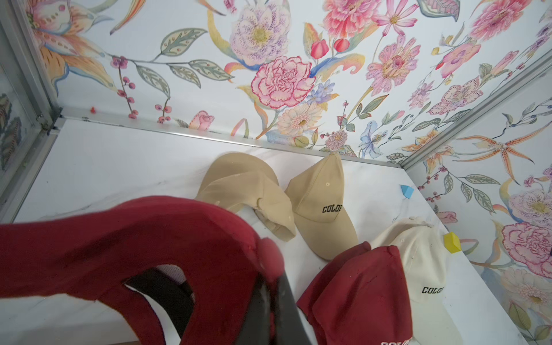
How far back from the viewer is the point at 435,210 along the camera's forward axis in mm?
822

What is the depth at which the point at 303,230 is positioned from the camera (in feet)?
1.387

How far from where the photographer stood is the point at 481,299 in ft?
1.880

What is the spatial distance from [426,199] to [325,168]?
71.9 centimetres

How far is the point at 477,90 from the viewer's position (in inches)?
25.92

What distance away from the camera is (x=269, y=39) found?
1.245ft

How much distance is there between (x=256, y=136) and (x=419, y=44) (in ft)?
1.529

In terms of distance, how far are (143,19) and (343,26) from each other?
0.367 meters

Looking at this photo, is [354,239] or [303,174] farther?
[354,239]

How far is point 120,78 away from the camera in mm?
364

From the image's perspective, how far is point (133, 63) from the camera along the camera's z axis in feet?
1.153

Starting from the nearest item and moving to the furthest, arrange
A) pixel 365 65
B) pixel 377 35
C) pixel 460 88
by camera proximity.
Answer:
pixel 377 35, pixel 365 65, pixel 460 88

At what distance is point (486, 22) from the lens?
0.475m

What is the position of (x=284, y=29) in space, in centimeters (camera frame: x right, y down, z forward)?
(2.2, -25.0, 37.3)

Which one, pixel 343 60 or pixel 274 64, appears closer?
pixel 274 64

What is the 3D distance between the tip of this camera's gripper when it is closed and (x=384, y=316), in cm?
27.1

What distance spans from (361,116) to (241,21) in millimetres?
452

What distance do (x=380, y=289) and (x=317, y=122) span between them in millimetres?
431

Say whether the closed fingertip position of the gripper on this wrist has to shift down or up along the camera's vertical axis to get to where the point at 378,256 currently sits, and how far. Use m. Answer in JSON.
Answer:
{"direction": "down", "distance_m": 0.077}

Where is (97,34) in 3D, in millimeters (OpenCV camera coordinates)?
(-282, -200, 309)

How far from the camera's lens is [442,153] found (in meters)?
0.817

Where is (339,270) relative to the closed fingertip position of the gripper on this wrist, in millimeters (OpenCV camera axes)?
(104, 101, 212)

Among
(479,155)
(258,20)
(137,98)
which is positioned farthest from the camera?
(479,155)

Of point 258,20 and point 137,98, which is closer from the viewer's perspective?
point 258,20

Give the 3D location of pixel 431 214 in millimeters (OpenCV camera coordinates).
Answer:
(601, 166, 735)

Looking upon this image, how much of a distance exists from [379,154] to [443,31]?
450 mm

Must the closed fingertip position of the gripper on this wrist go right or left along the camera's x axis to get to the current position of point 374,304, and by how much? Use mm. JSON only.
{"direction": "right", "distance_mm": 143}
